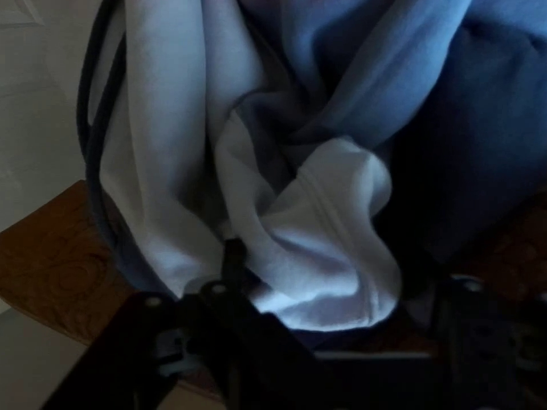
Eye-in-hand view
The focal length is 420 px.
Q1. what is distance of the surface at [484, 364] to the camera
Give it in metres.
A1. 0.086 m from the camera.

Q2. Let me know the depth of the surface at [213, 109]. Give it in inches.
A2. I'd estimate 8.5 in.

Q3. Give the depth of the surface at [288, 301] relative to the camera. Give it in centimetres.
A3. Looks like 15.3 cm.

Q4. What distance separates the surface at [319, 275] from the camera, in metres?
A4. 0.145 m.

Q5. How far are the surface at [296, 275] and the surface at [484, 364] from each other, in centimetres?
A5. That's roughly 6.8 cm.

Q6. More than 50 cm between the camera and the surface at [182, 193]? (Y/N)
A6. N

